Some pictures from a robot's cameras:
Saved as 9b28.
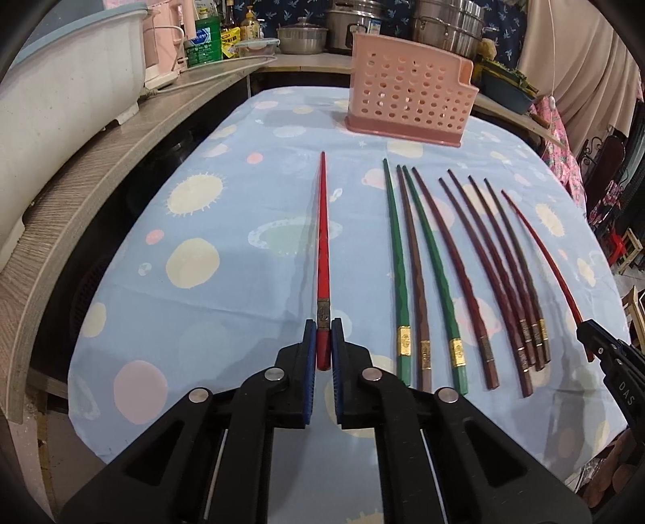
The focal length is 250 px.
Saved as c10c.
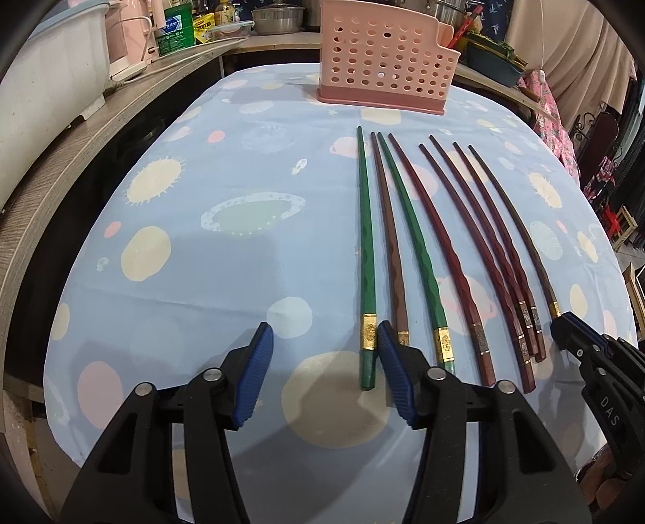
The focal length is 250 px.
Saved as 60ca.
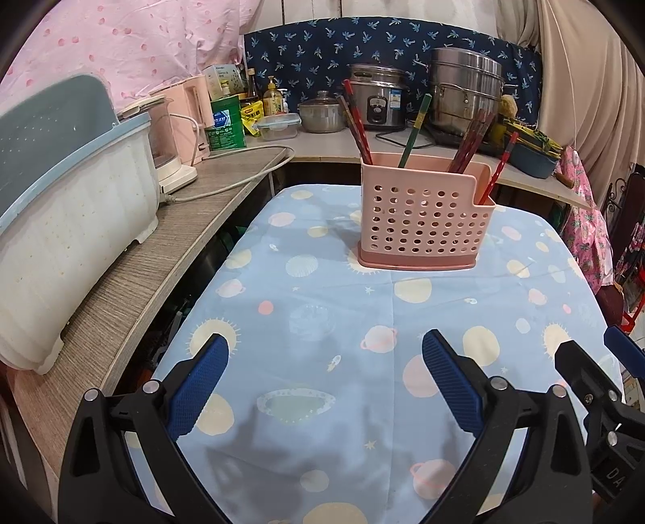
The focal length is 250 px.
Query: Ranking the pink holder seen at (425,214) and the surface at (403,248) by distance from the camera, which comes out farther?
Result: The surface at (403,248).
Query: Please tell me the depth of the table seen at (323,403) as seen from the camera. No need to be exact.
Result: About 21 cm.
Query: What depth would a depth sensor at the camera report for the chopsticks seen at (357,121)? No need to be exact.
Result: About 27 cm.
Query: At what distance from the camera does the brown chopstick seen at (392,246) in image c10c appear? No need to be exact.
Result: About 15 cm.
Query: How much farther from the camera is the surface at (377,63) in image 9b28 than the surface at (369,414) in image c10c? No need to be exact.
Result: 13 cm.
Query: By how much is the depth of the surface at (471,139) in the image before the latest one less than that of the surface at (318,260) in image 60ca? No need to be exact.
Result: 11 cm.
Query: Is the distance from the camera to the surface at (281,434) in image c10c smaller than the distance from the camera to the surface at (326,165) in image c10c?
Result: Yes.
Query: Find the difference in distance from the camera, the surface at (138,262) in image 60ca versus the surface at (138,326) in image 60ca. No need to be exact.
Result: About 8 cm.
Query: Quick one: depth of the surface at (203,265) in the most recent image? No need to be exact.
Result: About 52 cm.
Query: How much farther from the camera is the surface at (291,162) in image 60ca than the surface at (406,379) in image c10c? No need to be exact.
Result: 57 cm.
